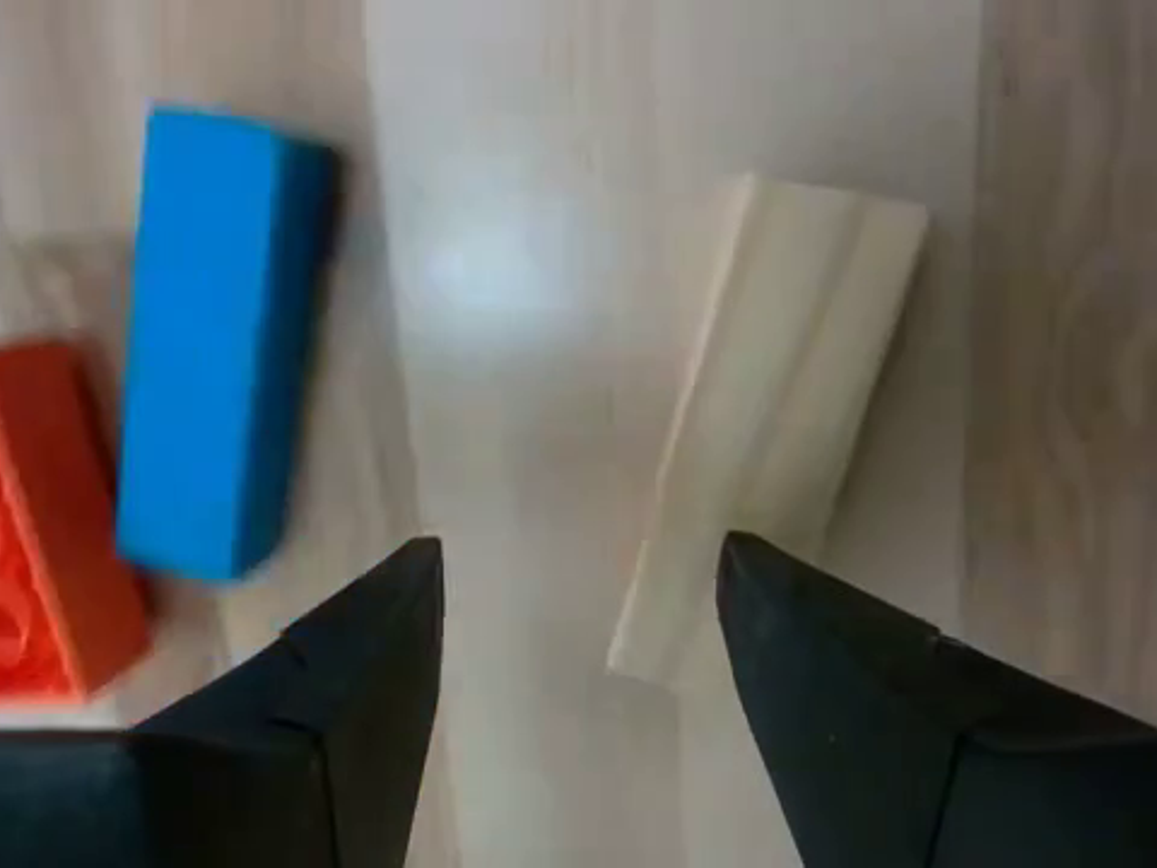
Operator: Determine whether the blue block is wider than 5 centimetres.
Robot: No.
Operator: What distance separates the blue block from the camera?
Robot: 11.9 centimetres.
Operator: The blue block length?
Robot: 7.7 centimetres.
